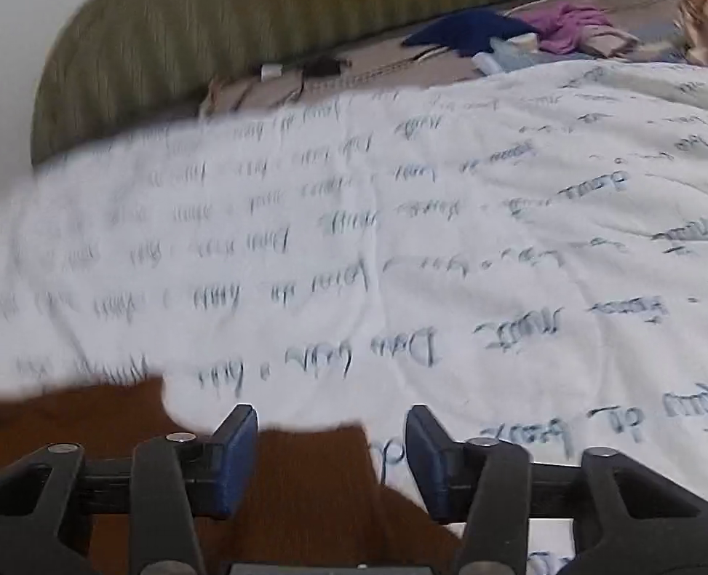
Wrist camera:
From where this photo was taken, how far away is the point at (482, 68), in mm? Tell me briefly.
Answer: In camera coordinates, the point at (482, 68) has a depth of 879 millimetres.
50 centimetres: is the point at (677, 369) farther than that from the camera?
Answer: No
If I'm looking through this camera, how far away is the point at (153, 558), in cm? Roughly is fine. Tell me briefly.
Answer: In camera coordinates, the point at (153, 558) has a depth of 6 centimetres.
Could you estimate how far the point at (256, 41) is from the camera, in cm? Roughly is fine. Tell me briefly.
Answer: The point at (256, 41) lies at roughly 116 centimetres from the camera.
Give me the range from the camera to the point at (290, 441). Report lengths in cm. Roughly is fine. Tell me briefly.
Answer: The range from the camera to the point at (290, 441) is 24 centimetres.
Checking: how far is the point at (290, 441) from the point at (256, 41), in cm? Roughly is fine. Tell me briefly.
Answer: The Euclidean distance from the point at (290, 441) to the point at (256, 41) measures 114 centimetres.
